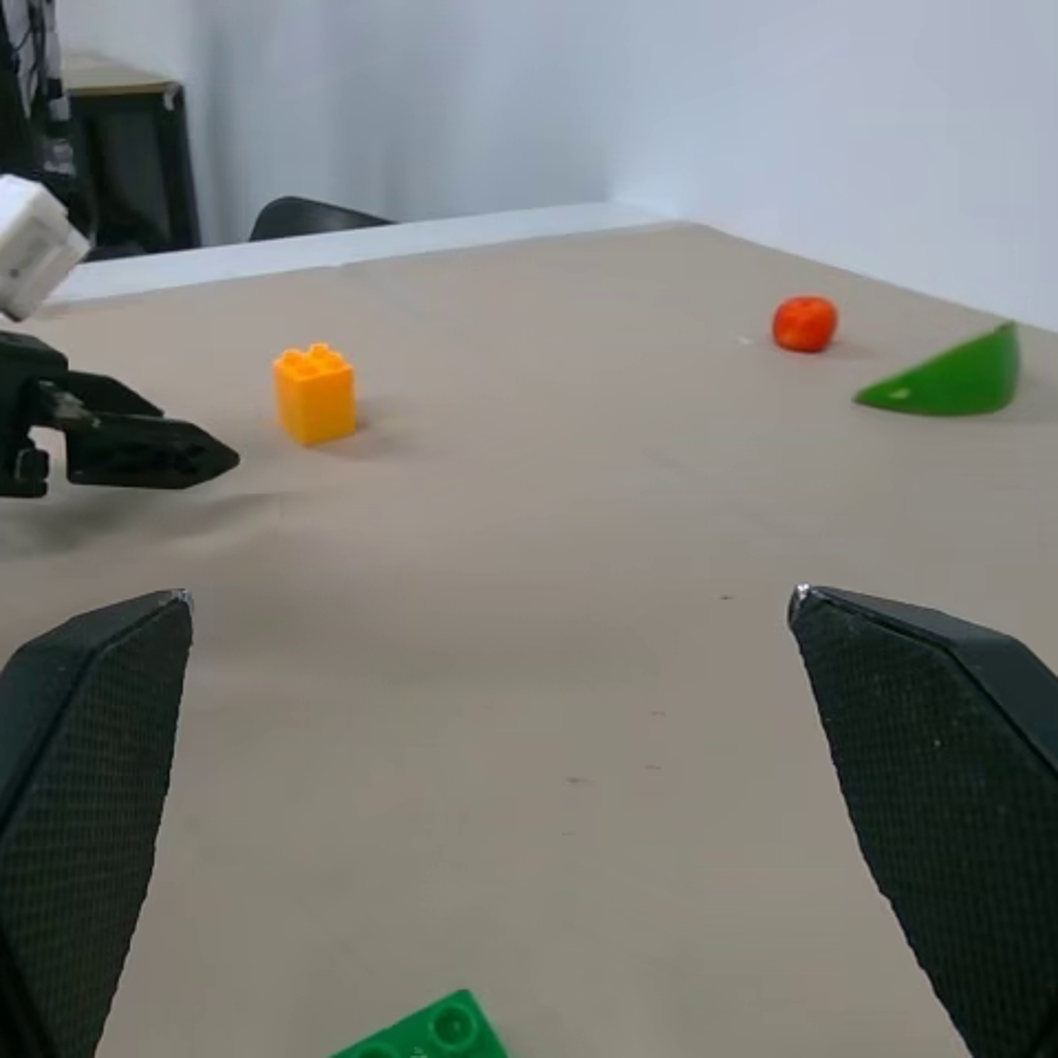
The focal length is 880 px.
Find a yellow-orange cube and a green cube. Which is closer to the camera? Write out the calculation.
Yellow-orange cube: pixel (311, 380), depth ≈ 41.8 cm
Green cube: pixel (461, 1023), depth ≈ 16.2 cm
Comparison: 16.2 < 41.8
Closer to the camera: green cube
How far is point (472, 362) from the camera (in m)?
0.537
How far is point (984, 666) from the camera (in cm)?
7.3
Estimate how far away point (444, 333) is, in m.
0.580
